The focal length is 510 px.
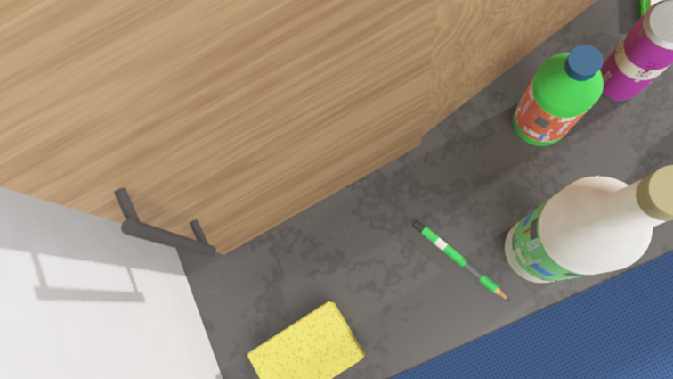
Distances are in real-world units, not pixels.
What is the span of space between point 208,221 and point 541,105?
0.352 m

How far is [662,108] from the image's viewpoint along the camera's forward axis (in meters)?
0.604

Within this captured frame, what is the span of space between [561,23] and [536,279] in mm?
311

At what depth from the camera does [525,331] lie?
1137 millimetres

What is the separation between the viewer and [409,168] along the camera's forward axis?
0.625 metres

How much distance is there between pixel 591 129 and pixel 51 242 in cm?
57.5

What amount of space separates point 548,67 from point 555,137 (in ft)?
0.348

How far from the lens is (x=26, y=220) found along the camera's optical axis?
0.377 metres

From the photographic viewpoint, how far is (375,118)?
0.468m

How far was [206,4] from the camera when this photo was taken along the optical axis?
0.233 meters

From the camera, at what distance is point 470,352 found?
1.141 m

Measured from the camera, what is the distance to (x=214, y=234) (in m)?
0.534

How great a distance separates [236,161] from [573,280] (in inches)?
15.90

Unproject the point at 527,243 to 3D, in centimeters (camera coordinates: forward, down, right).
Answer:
(48.7, 5.2, 18.2)

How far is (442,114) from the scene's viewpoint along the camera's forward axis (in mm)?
612

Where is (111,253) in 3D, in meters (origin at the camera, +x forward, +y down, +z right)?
(0.477, 0.060, -0.209)

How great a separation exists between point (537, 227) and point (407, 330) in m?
0.207

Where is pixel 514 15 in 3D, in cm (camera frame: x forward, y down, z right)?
(48.7, -16.4, 16.8)
